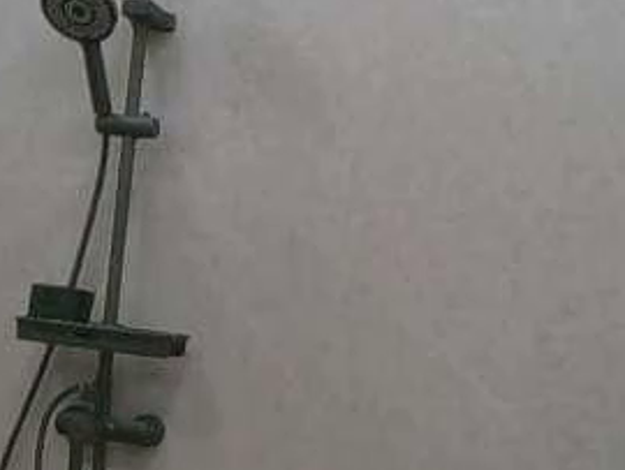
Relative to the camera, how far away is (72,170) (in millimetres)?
1693

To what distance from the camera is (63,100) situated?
67.21 inches

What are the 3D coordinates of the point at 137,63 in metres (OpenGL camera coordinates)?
(-0.297, 0.289, -1.625)

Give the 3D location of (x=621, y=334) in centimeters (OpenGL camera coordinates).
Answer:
(51.0, -16.3, -146.3)

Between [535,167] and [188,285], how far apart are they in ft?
2.08

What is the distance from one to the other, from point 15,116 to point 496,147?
0.87 m

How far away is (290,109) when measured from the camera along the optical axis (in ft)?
5.30

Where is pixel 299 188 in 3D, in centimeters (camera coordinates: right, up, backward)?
(-2.0, 7.7, -160.2)

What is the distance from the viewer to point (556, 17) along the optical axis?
1.53 m

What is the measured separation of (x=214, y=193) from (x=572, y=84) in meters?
0.64

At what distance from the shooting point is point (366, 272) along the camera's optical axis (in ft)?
5.13

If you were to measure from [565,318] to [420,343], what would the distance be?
9.73 inches

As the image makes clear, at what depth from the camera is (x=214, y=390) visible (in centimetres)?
160.1

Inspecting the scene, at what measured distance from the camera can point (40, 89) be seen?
171.9cm

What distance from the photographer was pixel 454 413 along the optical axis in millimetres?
1509

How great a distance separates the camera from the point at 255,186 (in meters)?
1.62

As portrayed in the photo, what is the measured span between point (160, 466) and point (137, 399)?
0.420ft

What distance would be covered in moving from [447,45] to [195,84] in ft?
1.46
